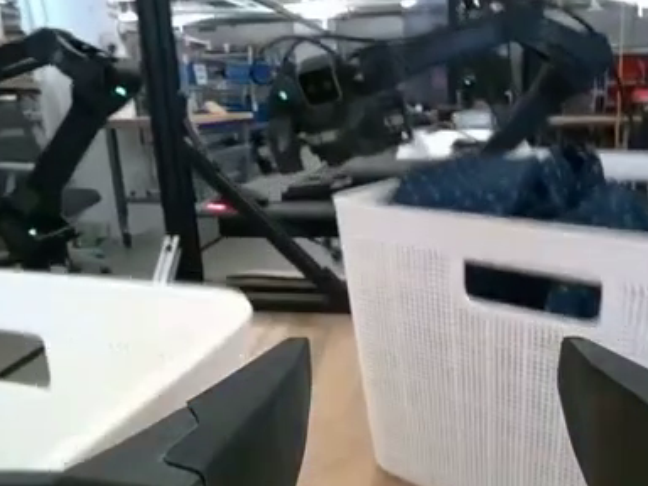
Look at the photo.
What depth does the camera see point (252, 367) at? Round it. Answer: 9 centimetres
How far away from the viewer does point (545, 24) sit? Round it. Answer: 59 centimetres
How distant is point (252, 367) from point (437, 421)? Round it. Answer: 31 centimetres
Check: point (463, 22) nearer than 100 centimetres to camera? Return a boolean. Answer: true
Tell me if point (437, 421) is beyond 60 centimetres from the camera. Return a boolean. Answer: false
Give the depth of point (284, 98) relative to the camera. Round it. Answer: 63 centimetres
